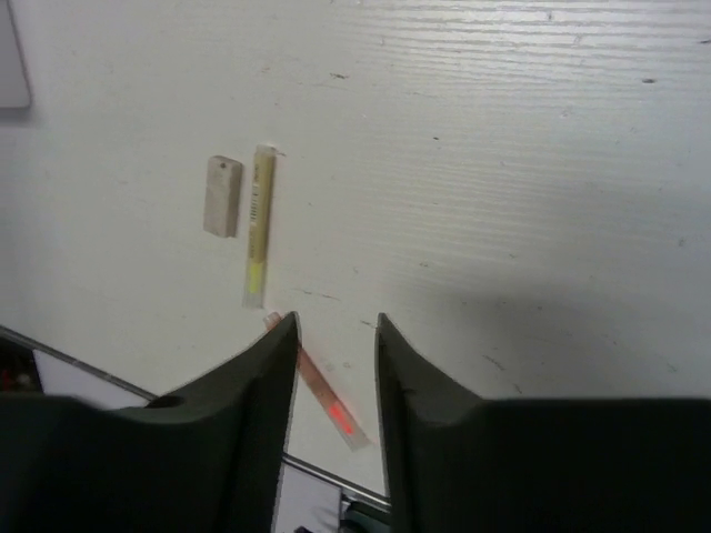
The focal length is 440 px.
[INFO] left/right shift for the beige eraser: Left by 8.3 cm
